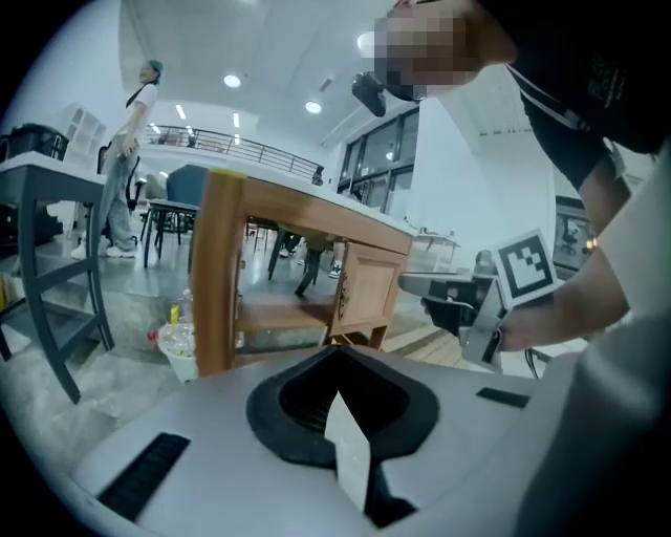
Of pixel column 258, row 177 and pixel column 433, row 133, the one nearer the lens is pixel column 258, row 177.
Behind pixel column 372, row 157, at a greater camera distance, sits pixel column 343, row 144, by 0.96 m.
The depth of pixel column 343, row 170 is 5.44 m.
From where the picture was taken, pixel column 347, row 169 is about 5.32 m away.
Pixel column 340, row 174 has a depth from the camera of 5.44 m.
The straight-line distance between pixel column 343, row 144 and pixel column 433, row 133 is 3.98 m.
From pixel column 347, row 169 to pixel column 372, row 157 it is 1.29 m.
